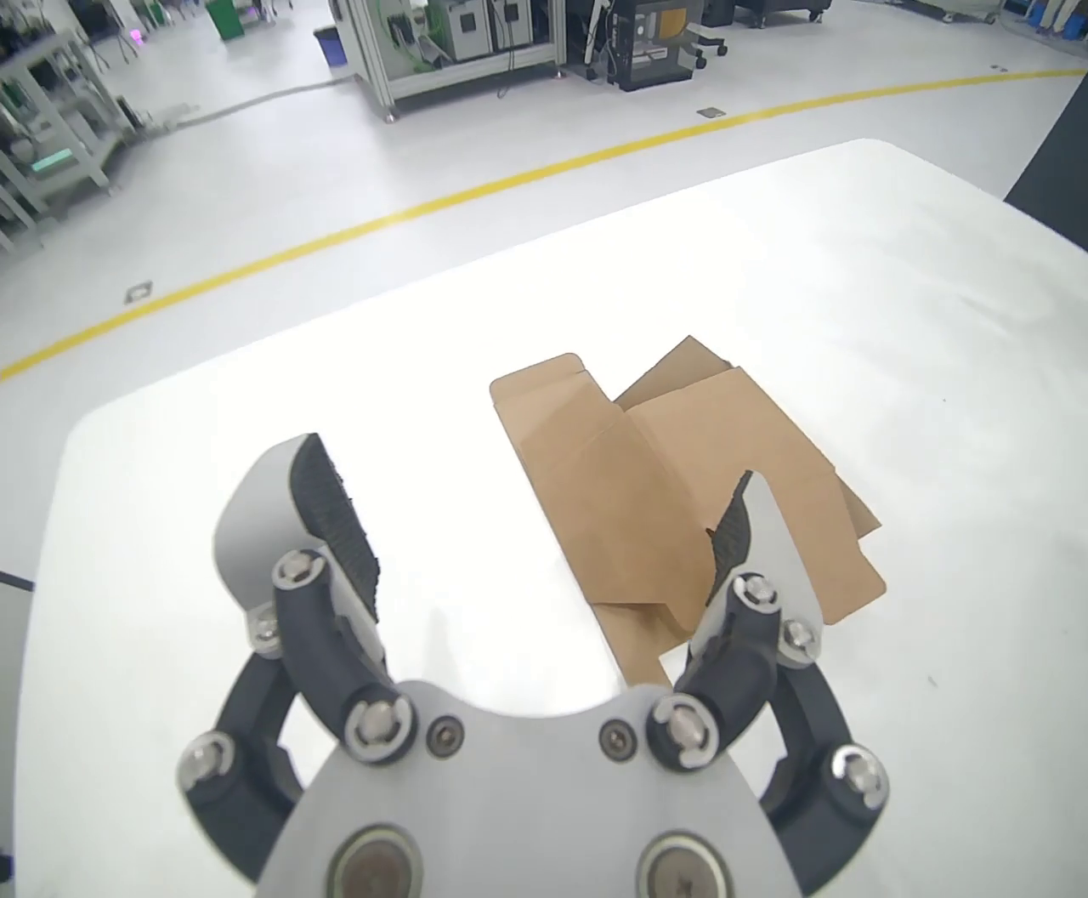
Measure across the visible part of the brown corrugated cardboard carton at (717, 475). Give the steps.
Actual size ≈ 14.6 cm
Edge pixels: (563, 549), (804, 435)
Size in the image = √((804 - 563)² + (549 - 435)²) = 267 px
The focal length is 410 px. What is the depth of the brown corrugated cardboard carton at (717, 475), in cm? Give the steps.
Depth = focal length × actual size / size in the image = 410 × 14.6 / 267 = 22.4 cm
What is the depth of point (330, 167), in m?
2.005
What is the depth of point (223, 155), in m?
2.265
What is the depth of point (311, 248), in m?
1.629
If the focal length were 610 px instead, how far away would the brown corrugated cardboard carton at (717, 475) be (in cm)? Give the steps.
Depth = focal length × actual size / size in the image = 610 × 14.6 / 267 = 33.4 cm
